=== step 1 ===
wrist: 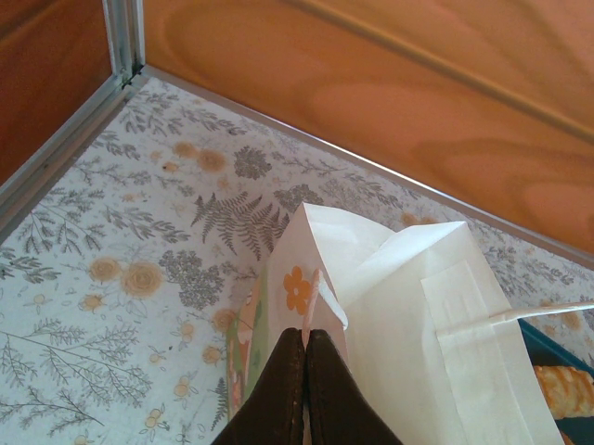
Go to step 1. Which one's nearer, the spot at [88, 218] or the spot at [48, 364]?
the spot at [48, 364]
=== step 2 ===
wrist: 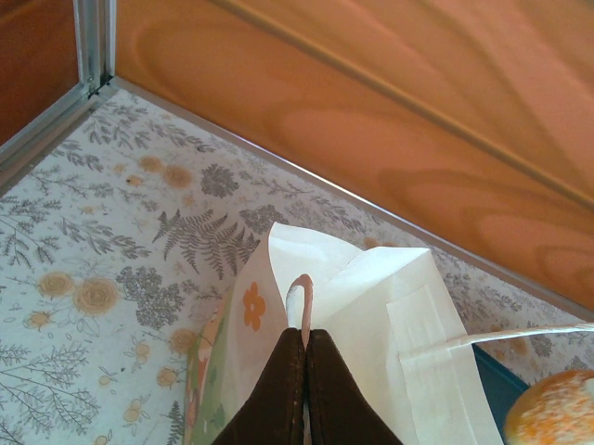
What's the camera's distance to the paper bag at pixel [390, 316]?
0.241 m
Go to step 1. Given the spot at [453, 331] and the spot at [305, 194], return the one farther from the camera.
the spot at [305, 194]
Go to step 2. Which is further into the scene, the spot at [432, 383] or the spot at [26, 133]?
the spot at [26, 133]
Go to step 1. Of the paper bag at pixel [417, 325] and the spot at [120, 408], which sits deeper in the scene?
the spot at [120, 408]
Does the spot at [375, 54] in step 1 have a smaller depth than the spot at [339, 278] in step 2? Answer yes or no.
no
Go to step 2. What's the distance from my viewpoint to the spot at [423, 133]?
0.554 m
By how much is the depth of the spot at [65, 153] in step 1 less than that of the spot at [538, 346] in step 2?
0.147 m
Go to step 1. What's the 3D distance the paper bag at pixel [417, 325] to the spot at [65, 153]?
0.474 m
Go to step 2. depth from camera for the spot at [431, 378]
0.212 m
